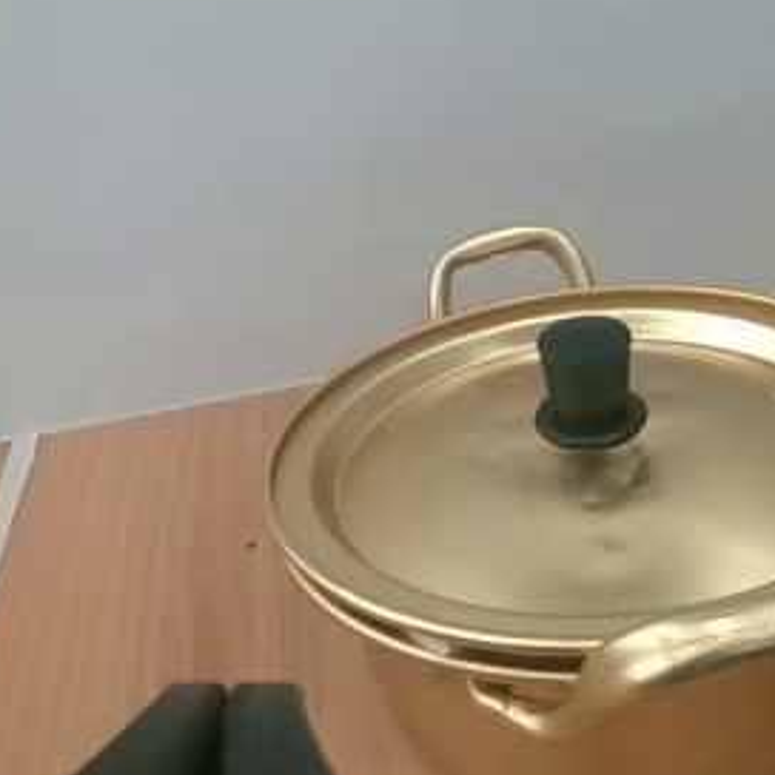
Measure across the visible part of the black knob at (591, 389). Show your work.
Physical span ≈ 3.2 cm
Edges: (591, 317), (591, 448)
Span in the image = 448 - 317 = 131 px
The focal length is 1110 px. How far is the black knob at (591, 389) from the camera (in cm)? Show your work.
Distance = focal length * physical span / span in the image = 1110 * 3.2 / 131 = 27.1 cm
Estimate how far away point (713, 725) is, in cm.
23.6
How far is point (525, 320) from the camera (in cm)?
34.8
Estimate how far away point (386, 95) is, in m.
0.436
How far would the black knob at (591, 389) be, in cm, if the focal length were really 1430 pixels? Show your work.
Distance = focal length * physical span / span in the image = 1430 * 3.2 / 131 = 34.9 cm
